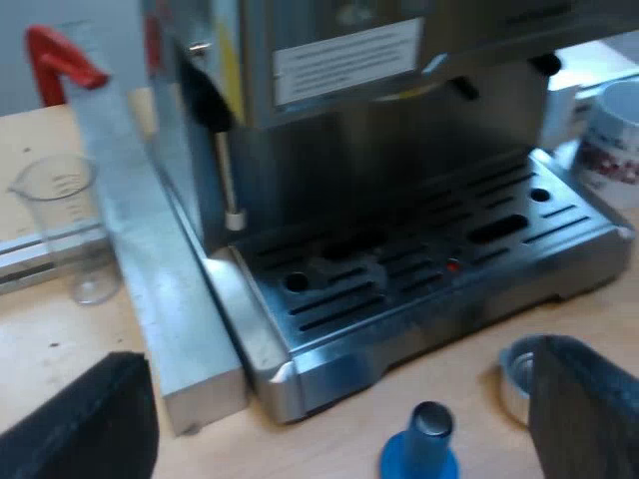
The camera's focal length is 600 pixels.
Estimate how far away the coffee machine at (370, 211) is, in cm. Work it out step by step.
Actual span ≈ 35.7 cm
Edge pixels: (178, 211), (613, 211)
Span in the image = 613 − 178 = 435 px
Depth = focal length × actual span / span in the image = 600 × 35.7 / 435 = 49.2 cm
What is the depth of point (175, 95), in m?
0.389
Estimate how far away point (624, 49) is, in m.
0.831
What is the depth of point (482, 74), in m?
0.473
